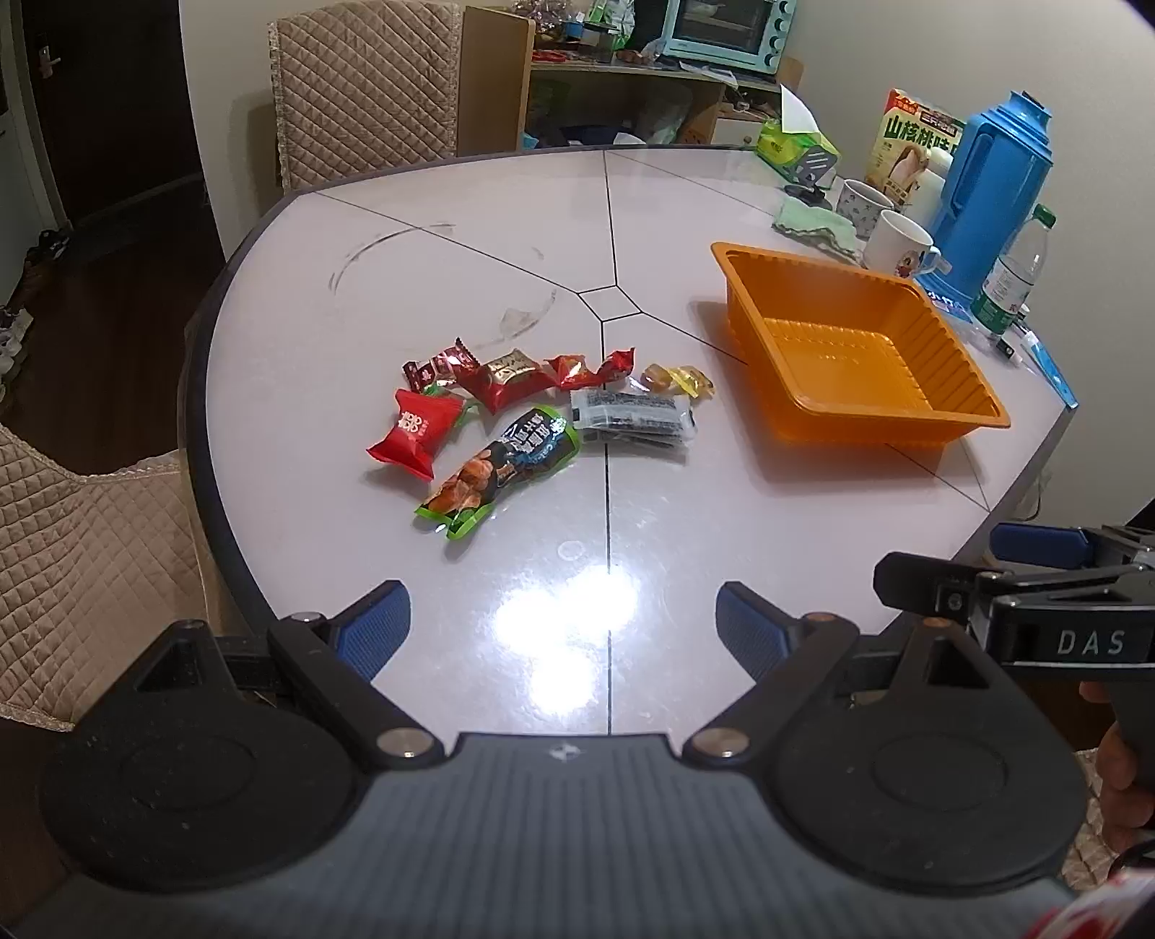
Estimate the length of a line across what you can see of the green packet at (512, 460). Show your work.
Physical size ≈ 11.1 cm
Opposite edges: (432, 519), (568, 420)
Size in the image = sqrt((568 - 432)^2 + (519 - 420)^2) = 168 px
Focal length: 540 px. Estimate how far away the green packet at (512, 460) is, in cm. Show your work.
Distance from the camera = focal length * physical size / size in the image = 540 * 11.1 / 168 = 35.7 cm
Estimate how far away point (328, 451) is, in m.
0.352
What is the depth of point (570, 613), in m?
0.306
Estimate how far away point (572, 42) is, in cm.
106.0
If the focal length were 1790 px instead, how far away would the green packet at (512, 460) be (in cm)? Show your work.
Distance from the camera = focal length * physical size / size in the image = 1790 * 11.1 / 168 = 118.3 cm
